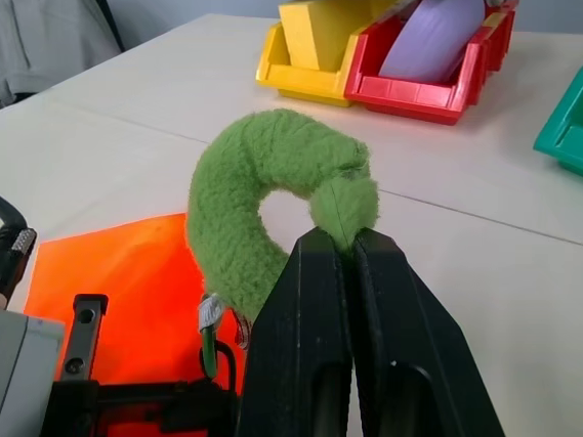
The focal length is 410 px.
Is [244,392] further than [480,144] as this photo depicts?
No

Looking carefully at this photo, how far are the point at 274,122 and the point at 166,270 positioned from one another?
19.2 centimetres

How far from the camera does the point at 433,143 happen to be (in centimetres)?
36.8

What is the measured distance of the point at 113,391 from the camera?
15.5 cm

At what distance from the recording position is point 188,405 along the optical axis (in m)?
0.162

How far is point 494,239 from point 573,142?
9.9 centimetres

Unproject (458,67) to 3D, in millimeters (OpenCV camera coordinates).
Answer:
(171, -155, 409)

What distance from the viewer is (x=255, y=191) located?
10.9 centimetres

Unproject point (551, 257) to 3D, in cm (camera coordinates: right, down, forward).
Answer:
(16.6, 2.5, 25.6)

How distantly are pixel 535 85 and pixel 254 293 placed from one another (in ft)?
1.431

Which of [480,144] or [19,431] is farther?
[480,144]

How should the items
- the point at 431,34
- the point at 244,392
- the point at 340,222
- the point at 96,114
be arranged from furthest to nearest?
the point at 96,114, the point at 431,34, the point at 340,222, the point at 244,392

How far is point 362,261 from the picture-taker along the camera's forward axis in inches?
3.11

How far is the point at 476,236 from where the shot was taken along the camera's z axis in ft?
0.922

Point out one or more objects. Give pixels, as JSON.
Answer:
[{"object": "green fuzzy ring", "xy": [261, 213]}]

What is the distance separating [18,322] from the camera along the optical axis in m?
0.114

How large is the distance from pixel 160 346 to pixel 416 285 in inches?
7.75

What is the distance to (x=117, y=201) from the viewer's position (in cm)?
39.0
